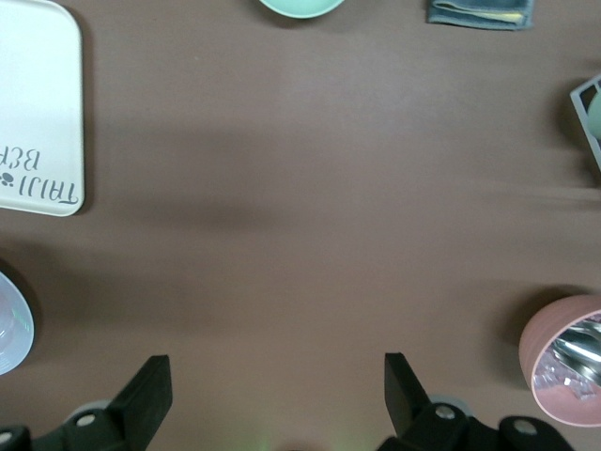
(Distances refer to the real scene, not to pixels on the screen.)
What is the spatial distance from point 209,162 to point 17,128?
25.4 cm

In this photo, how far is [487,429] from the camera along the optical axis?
0.343 feet

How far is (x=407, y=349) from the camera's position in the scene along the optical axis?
0.584 metres

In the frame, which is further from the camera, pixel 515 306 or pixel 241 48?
pixel 515 306

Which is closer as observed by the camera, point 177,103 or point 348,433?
point 177,103

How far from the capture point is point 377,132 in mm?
478

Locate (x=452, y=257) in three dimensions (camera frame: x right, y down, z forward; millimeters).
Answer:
(220, 45, 534)

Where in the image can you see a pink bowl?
[563, 361]

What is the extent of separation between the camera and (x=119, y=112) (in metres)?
0.469

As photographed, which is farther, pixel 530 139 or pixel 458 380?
pixel 458 380

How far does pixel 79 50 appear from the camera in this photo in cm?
44.3

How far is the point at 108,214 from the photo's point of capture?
0.512 meters

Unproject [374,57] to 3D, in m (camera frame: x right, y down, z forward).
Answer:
(0.089, -0.210, 0.449)

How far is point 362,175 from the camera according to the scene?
49.5cm

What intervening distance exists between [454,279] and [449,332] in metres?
0.092

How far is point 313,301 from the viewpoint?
55.5cm

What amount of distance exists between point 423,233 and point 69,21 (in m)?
0.530

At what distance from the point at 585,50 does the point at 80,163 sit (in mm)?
665
